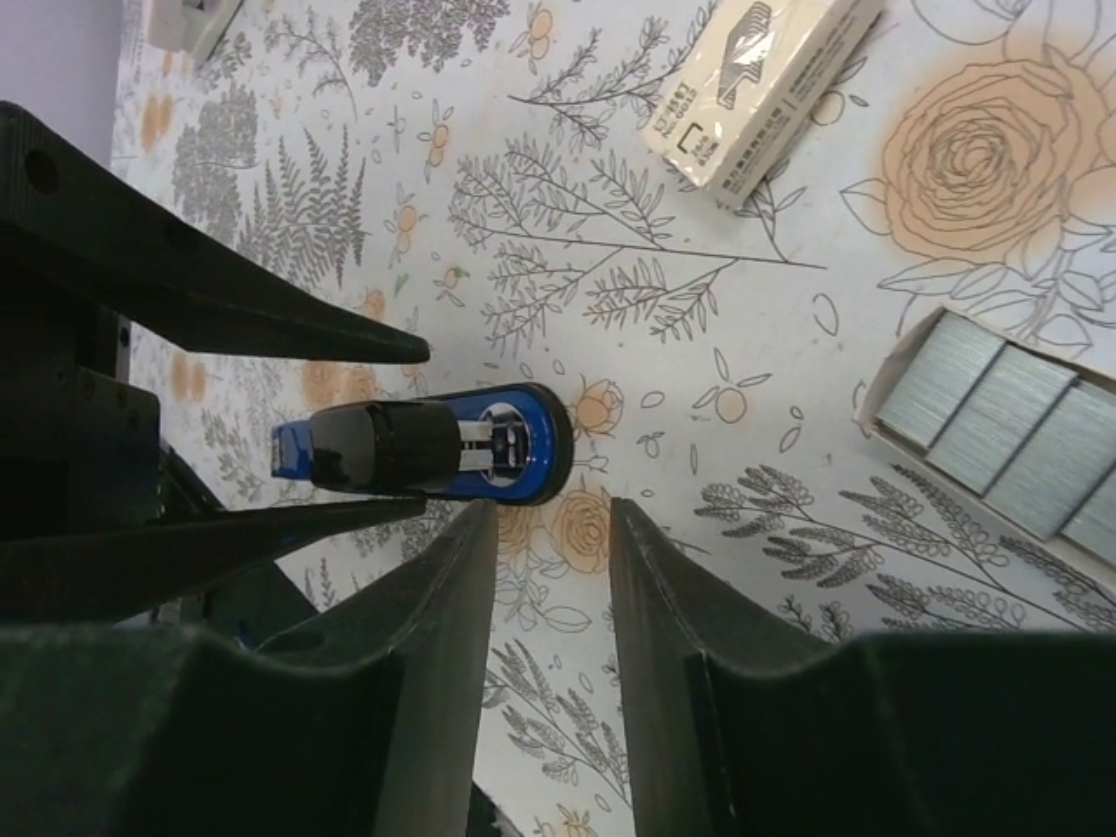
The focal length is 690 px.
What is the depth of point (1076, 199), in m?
0.130
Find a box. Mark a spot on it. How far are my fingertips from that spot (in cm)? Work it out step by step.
Where the fingertips would meet: pixel (552, 514), depth ≈ 14.9 cm
Box: pixel (764, 56), depth ≈ 15.3 cm
Forward = object depth − fingertip depth = 15.3 − 14.9 = 0.4 cm
Right of the fingertips ≈ 4.8 cm
Down from the fingertips ≈ -10.3 cm
Total distance = √(forward² + right² + down²) = √(0.4² + 4.8² + (-10.3)²) = 11.4 cm
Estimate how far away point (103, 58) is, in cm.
62.6
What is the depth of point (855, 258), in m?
0.159
